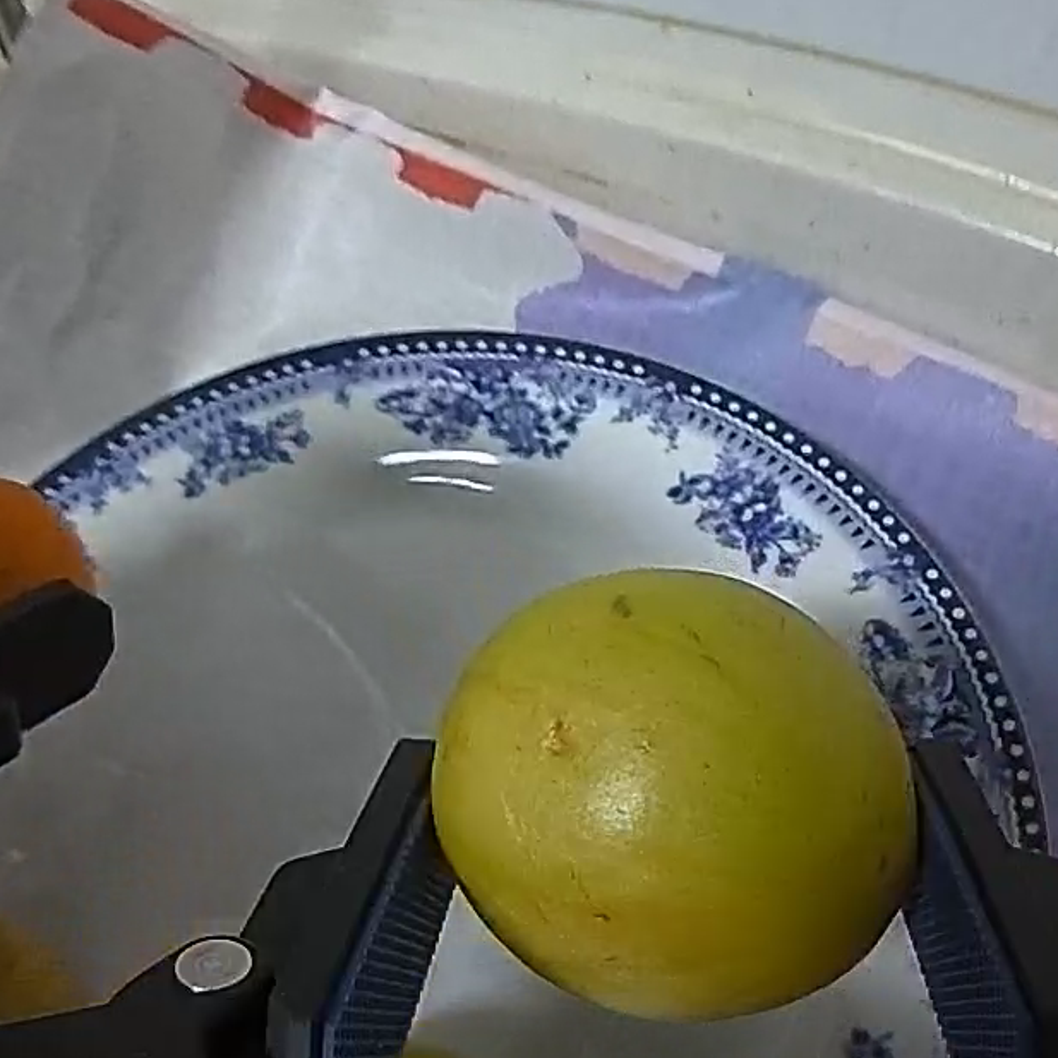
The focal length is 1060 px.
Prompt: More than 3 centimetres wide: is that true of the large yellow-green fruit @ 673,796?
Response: Yep

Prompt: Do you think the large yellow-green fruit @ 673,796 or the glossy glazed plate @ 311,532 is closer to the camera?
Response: The large yellow-green fruit

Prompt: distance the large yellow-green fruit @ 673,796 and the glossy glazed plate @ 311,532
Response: 13.2 centimetres

